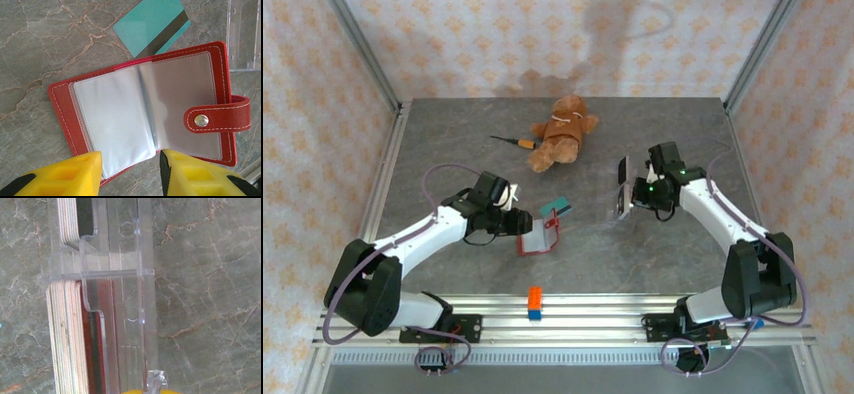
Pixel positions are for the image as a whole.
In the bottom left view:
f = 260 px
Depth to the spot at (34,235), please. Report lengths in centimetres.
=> 21.5cm
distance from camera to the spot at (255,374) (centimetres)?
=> 15.9cm
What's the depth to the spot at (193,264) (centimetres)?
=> 16.8cm
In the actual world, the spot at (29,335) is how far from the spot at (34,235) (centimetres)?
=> 8.5cm
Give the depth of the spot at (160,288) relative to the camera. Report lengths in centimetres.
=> 17.8cm
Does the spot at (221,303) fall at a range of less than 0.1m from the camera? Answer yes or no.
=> No
